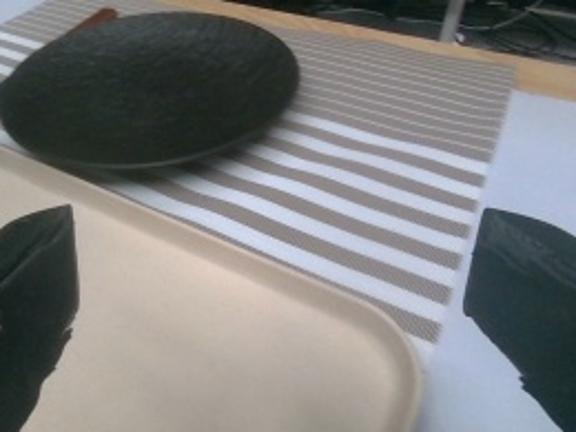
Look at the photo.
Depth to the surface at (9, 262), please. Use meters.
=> It's about 0.066 meters away.
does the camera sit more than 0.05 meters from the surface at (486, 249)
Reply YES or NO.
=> YES.
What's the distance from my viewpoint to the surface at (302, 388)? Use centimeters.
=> The depth is 19.7 centimeters.
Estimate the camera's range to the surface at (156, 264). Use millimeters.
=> I'd estimate 236 millimeters.
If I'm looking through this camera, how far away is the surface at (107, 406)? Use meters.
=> The surface at (107, 406) sits about 0.186 meters away.
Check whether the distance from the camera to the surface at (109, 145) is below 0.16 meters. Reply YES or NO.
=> NO.
